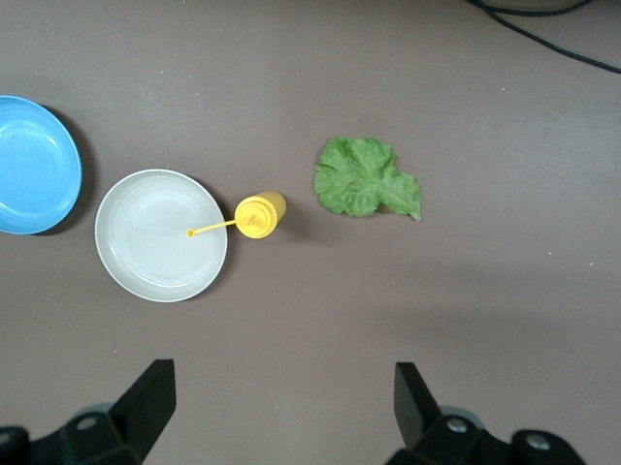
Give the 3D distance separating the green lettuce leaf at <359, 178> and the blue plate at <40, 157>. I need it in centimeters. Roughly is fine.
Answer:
Around 47 cm.
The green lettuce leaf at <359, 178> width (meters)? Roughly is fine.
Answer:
Around 0.14 m.
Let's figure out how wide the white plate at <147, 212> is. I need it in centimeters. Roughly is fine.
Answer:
Around 19 cm.
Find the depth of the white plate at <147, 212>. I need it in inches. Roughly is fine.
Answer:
Around 22 in.
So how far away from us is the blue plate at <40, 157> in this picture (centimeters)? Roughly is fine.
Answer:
Around 55 cm.
